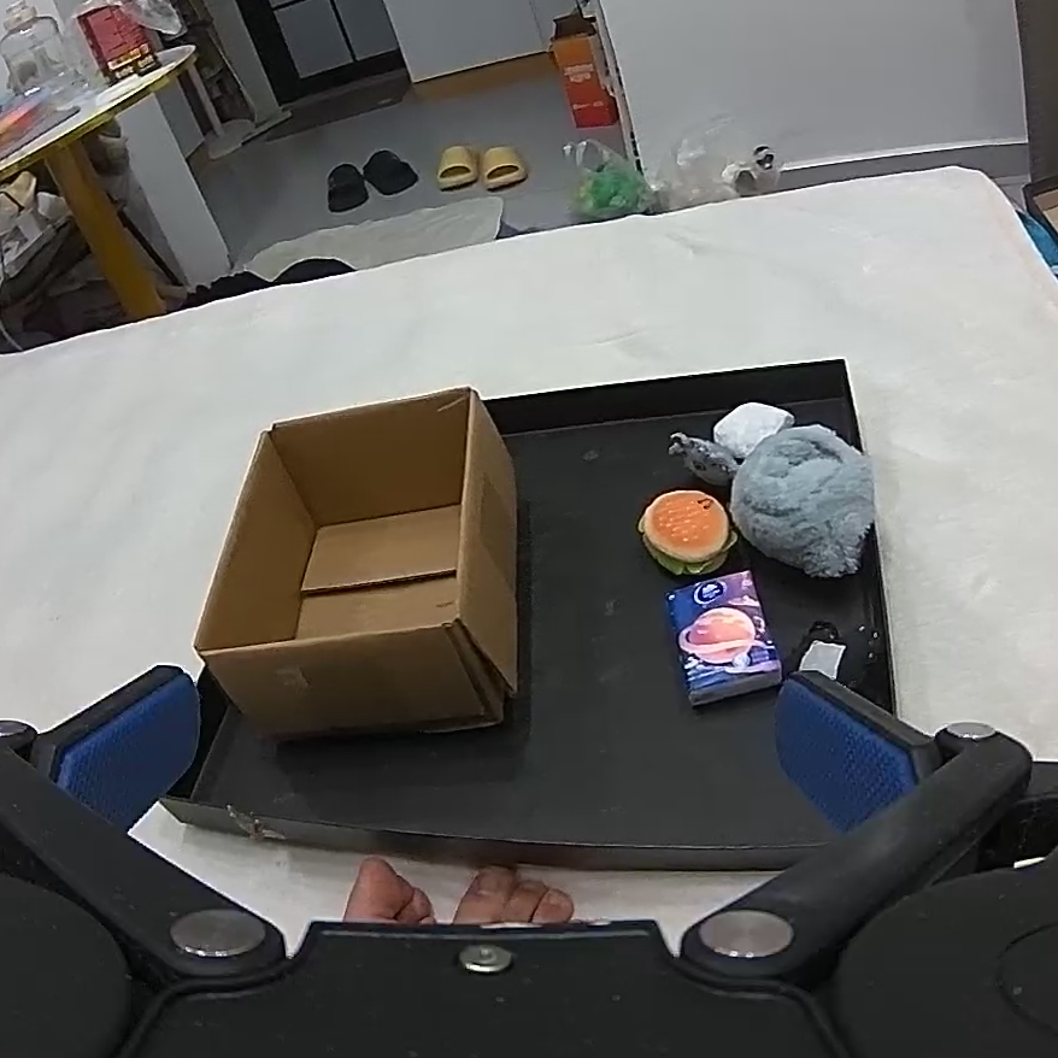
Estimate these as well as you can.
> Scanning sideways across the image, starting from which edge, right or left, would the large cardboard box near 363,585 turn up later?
Right
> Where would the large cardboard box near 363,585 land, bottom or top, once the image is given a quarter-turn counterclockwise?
Bottom
